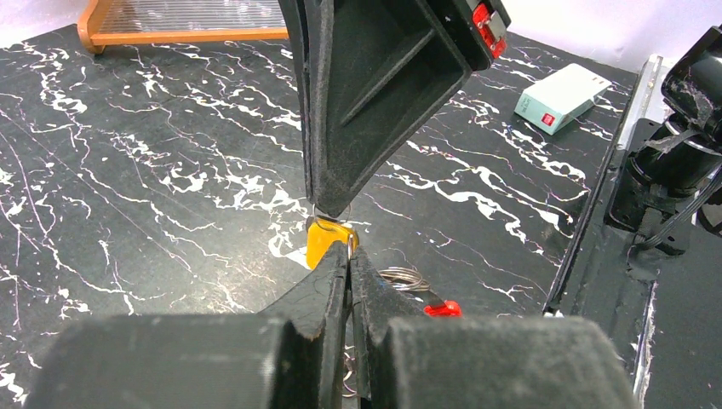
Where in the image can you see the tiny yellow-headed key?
(326, 243)

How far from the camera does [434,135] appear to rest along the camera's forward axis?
41.8 centimetres

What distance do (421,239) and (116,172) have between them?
0.30 metres

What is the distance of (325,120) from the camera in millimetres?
135

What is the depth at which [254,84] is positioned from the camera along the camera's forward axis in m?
0.46

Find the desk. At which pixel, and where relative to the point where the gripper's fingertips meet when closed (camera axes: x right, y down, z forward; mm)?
(128, 170), offset (-218, -54, 207)

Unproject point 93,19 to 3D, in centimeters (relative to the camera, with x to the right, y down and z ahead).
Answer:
(-33.6, -24.3, 46.8)

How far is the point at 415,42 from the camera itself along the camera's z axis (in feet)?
0.45

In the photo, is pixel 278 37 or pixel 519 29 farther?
pixel 519 29

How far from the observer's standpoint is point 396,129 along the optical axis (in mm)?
149

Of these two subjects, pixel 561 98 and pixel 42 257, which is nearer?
pixel 42 257

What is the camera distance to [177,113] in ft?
1.36

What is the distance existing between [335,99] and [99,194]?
0.30 meters

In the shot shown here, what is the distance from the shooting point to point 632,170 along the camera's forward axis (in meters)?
0.39

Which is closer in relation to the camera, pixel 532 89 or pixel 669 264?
pixel 669 264

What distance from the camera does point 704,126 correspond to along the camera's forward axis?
304mm

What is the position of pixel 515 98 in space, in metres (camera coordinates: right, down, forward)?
(0.209, -0.142, 0.474)

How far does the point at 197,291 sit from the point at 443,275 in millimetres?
196

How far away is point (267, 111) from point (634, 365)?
1.359 feet
